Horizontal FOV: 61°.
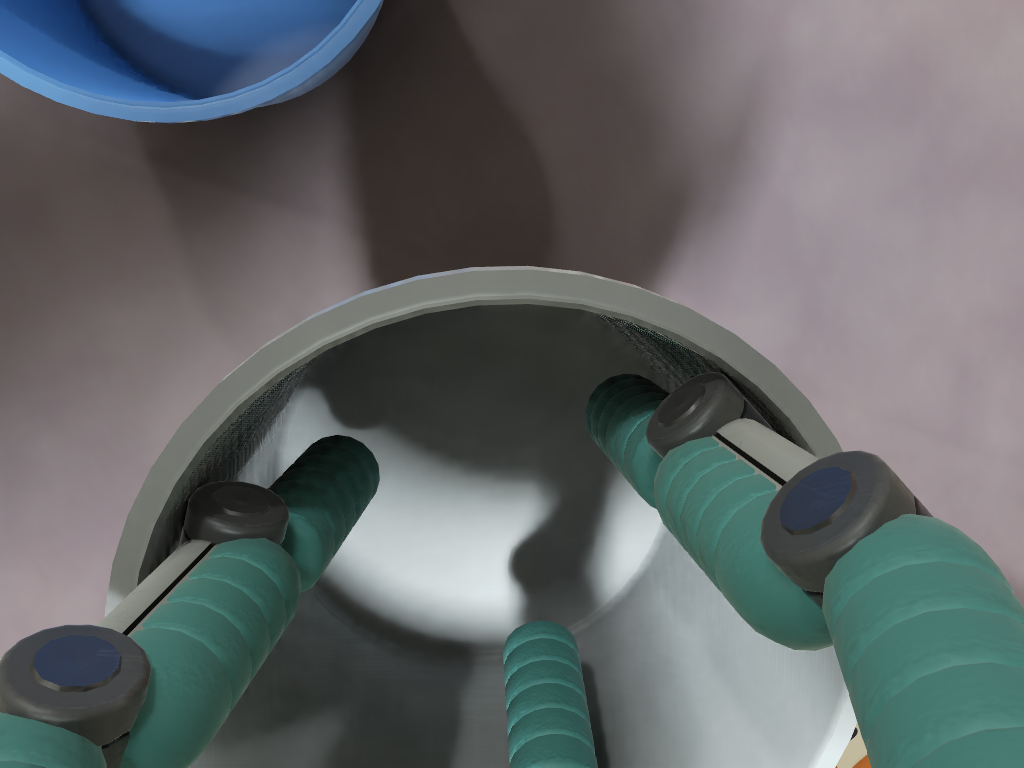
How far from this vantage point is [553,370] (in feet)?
0.641

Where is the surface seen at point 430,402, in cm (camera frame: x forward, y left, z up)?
(19.5, 1.8, -0.4)

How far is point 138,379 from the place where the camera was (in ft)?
1.063

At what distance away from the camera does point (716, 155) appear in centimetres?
32.8

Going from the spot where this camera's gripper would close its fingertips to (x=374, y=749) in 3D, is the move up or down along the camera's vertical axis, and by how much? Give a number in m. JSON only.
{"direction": "down", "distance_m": 0.044}

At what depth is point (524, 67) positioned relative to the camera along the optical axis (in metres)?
0.313

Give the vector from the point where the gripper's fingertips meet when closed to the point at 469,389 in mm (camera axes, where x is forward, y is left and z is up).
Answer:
(30, 8, 28)

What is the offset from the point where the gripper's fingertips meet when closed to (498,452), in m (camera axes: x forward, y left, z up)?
(0.035, 0.002, 0.014)

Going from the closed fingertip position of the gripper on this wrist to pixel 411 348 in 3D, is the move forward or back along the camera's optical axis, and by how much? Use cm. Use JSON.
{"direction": "forward", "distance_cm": 2.7}

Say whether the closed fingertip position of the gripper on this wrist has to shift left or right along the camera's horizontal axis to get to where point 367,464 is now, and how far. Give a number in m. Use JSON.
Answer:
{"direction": "left", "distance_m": 0.026}

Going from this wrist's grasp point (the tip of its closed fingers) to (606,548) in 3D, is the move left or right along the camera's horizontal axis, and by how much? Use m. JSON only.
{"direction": "right", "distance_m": 0.024}

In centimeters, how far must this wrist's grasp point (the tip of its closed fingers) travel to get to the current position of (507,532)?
4.0

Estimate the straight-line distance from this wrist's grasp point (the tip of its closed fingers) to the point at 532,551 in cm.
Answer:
4.3

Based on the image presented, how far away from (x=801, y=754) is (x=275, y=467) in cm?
12.0

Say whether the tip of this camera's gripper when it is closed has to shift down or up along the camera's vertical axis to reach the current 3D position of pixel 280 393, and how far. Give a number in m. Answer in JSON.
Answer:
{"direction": "up", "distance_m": 0.028}

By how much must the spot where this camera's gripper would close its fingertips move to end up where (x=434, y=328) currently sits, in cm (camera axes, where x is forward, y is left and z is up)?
(2.6, 1.6, 4.2)

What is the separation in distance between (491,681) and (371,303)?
0.398 ft

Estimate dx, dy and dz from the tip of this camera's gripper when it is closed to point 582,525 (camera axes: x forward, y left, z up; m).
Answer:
(0.041, -0.018, -0.004)

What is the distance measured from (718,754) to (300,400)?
0.365 ft

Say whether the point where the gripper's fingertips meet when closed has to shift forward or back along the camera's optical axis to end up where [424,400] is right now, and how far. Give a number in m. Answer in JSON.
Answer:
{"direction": "forward", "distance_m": 0.030}
